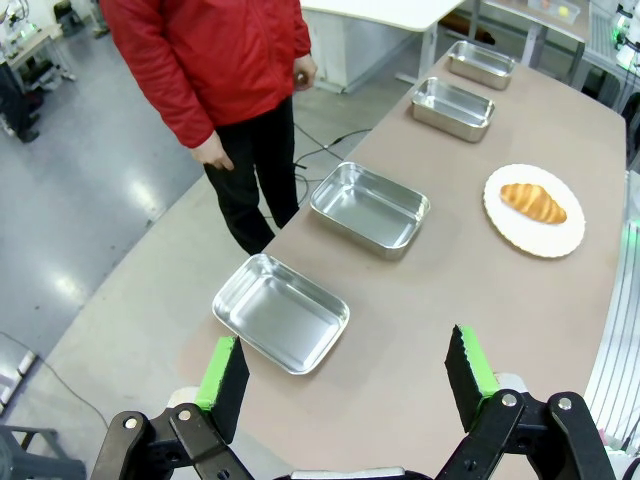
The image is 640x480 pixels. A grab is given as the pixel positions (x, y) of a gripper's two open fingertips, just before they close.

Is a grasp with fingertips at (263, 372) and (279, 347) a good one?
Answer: Yes

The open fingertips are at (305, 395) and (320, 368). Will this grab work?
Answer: No

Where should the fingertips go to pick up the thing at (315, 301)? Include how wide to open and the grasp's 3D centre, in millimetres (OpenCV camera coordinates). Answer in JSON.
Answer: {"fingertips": [[272, 317], [305, 272]], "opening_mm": 89, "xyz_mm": [-48, 76, 552]}

